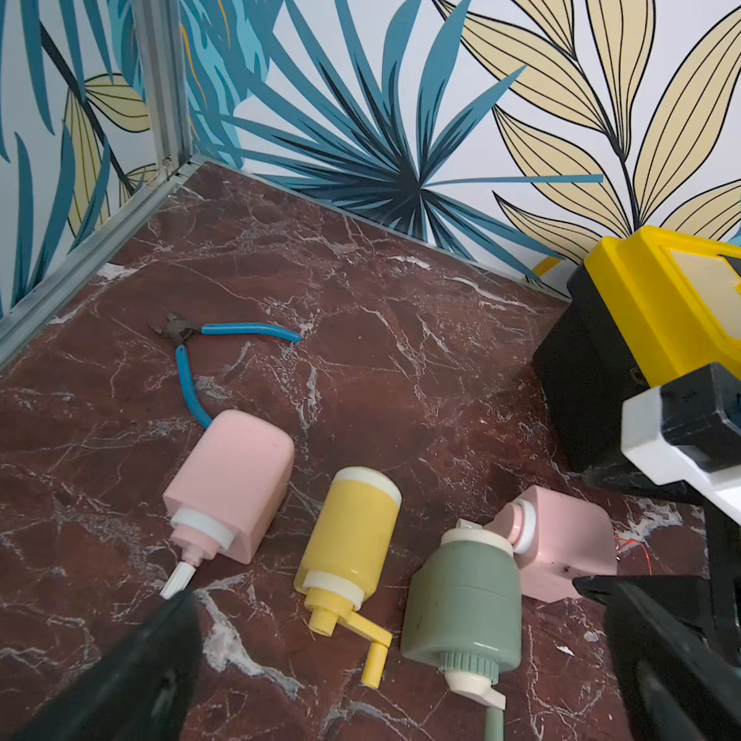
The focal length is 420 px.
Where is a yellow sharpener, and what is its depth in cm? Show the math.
Location: (338, 577)
Edge pixels: (297, 572), (379, 578)
Span in pixels = sqrt((379 - 297)^2 + (578 - 572)^2) = 82 px
Real span ≈ 4.8 cm
Distance from the camera = focal length * real span / span in pixels = 420 * 4.8 / 82 = 24.6 cm
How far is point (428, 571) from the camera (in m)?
0.27
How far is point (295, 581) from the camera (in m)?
0.28
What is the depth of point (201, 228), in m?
0.46
